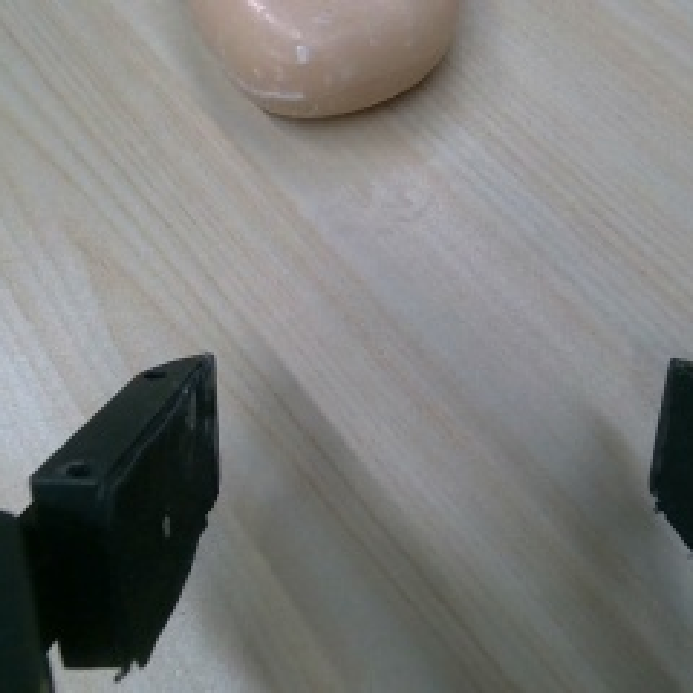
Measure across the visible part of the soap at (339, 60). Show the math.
True size: about 4.5 cm
Edges: (223, 60), (443, 60)
Size in the image = 443 - 223 = 220 px
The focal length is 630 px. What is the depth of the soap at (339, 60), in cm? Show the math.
Depth = focal length * true size / size in the image = 630 * 4.5 / 220 = 12.9 cm
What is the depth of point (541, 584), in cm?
10.9
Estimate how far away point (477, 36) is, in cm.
14.2
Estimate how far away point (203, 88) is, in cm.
14.3
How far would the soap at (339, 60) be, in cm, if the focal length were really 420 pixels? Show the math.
Depth = focal length * true size / size in the image = 420 * 4.5 / 220 = 8.6 cm
